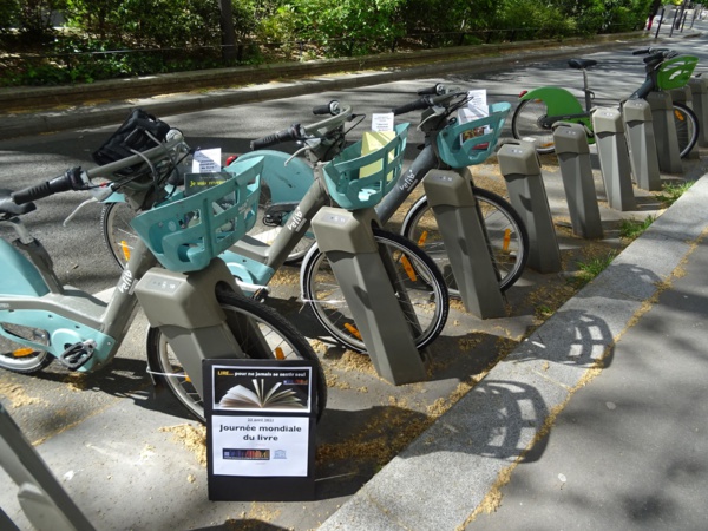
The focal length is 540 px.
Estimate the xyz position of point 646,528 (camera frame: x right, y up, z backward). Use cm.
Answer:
(115, -103, -213)

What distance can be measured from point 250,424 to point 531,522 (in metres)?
1.18

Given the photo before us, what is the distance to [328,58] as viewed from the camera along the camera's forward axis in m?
13.3

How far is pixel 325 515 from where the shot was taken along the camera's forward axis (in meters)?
2.23

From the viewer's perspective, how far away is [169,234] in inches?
84.4

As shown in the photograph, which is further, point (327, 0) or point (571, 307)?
point (327, 0)

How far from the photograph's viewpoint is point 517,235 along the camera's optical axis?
377 cm

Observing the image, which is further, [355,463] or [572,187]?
[572,187]

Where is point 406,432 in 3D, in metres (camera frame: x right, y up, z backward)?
(0.26, -0.83, -2.69)

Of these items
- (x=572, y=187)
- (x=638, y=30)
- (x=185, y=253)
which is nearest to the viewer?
(x=185, y=253)

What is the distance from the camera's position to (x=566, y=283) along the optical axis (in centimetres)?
416

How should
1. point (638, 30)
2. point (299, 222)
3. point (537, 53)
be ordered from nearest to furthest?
point (299, 222) → point (537, 53) → point (638, 30)

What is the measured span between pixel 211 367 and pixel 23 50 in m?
10.8

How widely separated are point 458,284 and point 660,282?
1.56 metres

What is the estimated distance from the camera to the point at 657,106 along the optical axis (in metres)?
6.35

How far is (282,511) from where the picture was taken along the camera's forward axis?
226 cm

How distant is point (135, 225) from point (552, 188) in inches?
204

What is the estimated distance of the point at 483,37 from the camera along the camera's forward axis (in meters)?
18.4

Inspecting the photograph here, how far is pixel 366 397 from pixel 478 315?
3.74 ft

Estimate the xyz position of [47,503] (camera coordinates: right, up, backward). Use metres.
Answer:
(-0.95, -0.74, -1.69)

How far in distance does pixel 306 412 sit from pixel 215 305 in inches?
23.3

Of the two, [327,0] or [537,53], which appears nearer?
[327,0]

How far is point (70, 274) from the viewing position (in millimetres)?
4203
